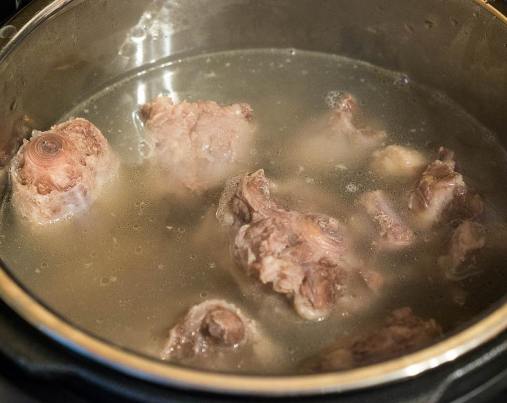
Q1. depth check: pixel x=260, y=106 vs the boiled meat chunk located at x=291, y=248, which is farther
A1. pixel x=260, y=106

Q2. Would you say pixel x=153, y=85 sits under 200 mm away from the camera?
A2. nope

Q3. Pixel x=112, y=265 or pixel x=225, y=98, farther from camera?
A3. pixel x=225, y=98

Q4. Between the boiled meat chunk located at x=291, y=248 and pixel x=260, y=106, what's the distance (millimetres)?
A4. 119 mm

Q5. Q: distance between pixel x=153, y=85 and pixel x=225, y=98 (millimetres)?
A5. 41 mm

